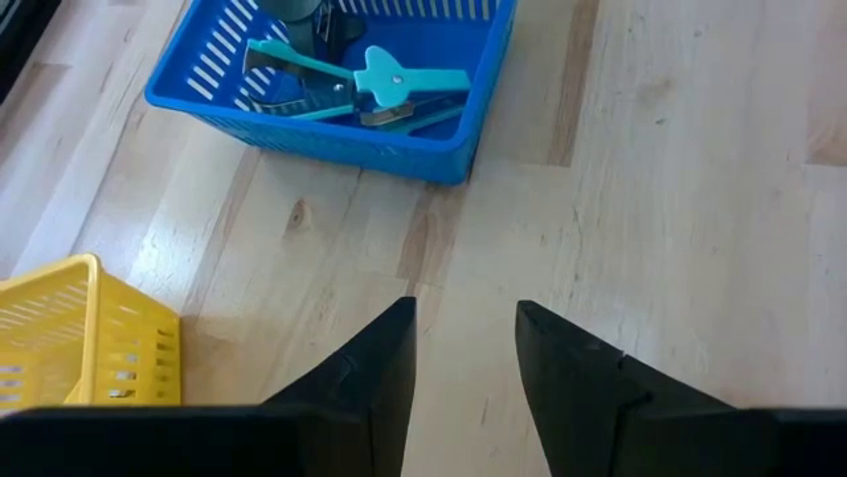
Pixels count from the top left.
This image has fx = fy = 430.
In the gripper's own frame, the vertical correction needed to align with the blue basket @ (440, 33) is 8.3 cm up.
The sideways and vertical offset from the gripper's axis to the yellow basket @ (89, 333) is 13.9 cm to the left and 3.2 cm down.
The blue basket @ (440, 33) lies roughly 18.3 cm from the fingertips.
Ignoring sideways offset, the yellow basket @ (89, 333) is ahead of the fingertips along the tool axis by 4.3 cm.
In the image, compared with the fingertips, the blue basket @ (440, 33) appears higher.
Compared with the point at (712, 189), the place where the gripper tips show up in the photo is lower.
